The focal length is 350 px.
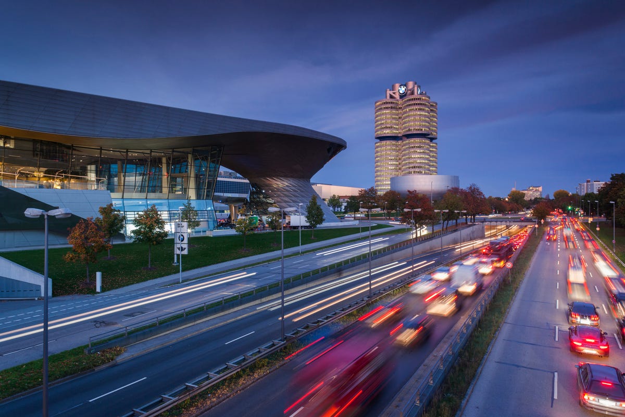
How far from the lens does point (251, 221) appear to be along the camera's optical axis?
49.3 metres

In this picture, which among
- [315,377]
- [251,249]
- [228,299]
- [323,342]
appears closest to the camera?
[315,377]

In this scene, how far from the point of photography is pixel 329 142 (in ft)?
259

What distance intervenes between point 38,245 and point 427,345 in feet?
166

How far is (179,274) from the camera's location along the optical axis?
117 feet

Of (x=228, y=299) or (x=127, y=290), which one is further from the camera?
(x=127, y=290)

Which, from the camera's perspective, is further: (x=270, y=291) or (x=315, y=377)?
(x=270, y=291)

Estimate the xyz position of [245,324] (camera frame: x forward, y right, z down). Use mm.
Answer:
(21641, -4182, 7242)

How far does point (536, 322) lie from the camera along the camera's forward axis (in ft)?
69.2

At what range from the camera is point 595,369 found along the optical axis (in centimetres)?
1242

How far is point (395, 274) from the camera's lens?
3869 cm

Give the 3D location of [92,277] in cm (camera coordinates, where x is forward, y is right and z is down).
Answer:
(3338, -2121, 660)

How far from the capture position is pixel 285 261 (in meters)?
42.9

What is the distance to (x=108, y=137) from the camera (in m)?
50.6

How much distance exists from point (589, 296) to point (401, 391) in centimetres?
2382

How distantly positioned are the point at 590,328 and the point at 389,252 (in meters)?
33.7

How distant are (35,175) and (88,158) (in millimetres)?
8726

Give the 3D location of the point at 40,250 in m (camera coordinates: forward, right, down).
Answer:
(41.56, -32.66, 5.03)

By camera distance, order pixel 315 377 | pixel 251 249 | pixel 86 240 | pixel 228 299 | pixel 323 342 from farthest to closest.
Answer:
1. pixel 251 249
2. pixel 86 240
3. pixel 228 299
4. pixel 323 342
5. pixel 315 377

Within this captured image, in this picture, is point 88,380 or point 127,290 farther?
point 127,290

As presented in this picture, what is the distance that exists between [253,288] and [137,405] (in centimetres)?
1763

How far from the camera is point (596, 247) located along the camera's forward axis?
56781 millimetres

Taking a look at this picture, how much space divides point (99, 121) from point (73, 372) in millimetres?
45110
